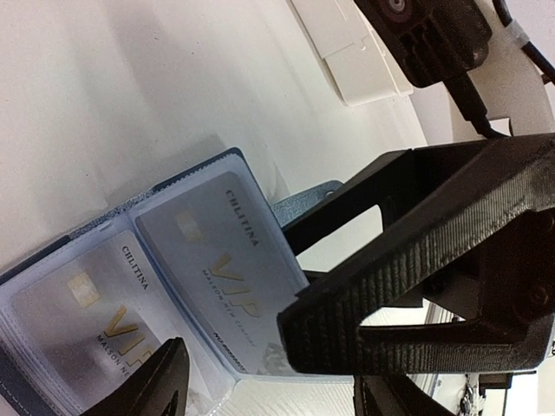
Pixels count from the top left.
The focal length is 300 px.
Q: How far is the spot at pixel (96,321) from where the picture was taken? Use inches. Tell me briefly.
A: It's about 3.5 in away.
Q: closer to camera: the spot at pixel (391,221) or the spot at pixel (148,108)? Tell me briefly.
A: Pretty sure it's the spot at pixel (391,221).
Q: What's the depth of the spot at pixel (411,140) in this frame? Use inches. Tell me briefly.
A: The depth is 19.3 in.
